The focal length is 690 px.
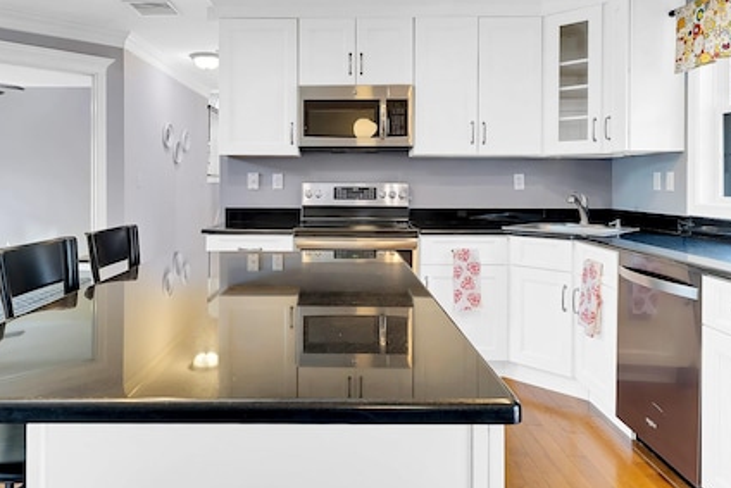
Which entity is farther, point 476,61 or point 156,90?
point 156,90

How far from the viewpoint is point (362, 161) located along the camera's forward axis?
14.7ft

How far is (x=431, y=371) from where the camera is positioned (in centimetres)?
86

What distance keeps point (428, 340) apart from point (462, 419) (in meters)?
0.29

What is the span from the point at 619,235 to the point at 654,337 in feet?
2.99

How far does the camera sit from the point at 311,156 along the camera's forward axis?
4.46 m

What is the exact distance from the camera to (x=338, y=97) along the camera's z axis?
4.06 meters

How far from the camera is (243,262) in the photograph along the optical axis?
201 centimetres

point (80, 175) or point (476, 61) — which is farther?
point (80, 175)

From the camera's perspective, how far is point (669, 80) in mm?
3613

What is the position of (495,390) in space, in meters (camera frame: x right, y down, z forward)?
(0.15, 0.17, 0.80)

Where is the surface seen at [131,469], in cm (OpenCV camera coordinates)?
(-27, 26, 78)

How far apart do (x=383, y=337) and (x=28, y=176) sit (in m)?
8.26

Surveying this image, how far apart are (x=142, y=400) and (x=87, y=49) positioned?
15.8 feet

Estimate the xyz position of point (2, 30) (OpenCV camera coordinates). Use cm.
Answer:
(-245, -144, 447)

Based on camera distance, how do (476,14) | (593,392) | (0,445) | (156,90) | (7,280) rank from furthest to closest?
(156,90), (476,14), (593,392), (7,280), (0,445)

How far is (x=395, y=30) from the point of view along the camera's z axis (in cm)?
411

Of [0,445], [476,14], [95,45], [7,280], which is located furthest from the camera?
[95,45]

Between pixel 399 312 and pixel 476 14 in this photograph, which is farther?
pixel 476 14

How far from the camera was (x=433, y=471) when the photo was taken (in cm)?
80

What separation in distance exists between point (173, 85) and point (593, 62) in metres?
4.21

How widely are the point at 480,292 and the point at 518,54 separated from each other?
1433 millimetres

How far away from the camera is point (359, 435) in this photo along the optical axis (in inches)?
31.5
